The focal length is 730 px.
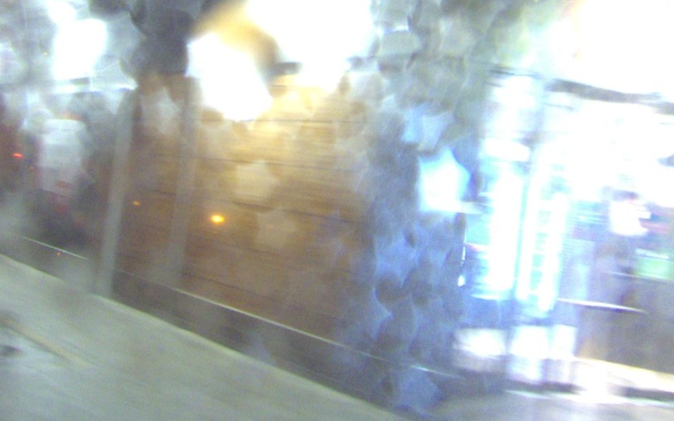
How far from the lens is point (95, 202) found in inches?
333

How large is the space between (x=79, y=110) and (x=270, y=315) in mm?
4444

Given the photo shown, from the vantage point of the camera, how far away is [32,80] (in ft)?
33.4

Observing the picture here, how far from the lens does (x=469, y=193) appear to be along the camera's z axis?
536cm

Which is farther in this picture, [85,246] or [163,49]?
[85,246]

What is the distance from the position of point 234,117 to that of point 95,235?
2614 millimetres

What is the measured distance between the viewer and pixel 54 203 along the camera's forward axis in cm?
922

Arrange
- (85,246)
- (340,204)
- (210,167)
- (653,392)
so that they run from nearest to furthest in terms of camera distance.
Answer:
(340,204), (653,392), (210,167), (85,246)

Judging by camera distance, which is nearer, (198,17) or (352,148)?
(352,148)

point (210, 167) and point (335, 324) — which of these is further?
point (210, 167)

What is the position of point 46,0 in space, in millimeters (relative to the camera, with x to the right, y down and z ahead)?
(-3827, -2669, 9264)

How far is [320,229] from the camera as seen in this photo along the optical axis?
5.88 meters

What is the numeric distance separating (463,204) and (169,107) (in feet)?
11.8

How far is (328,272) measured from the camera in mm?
5799

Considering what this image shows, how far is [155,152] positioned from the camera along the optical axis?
7702mm

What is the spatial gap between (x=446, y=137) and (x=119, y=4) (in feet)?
14.9

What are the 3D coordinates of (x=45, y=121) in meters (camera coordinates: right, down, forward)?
(-4.02, -1.19, 9.75)

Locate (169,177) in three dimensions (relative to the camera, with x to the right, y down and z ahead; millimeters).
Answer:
(-1732, -328, 7446)

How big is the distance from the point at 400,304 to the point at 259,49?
2687 millimetres

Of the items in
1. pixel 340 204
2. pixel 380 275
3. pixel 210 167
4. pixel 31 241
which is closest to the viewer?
pixel 380 275

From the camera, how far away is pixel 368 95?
5670 mm

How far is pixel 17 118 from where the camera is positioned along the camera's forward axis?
10.4 meters

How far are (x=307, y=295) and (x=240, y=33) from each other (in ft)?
8.16
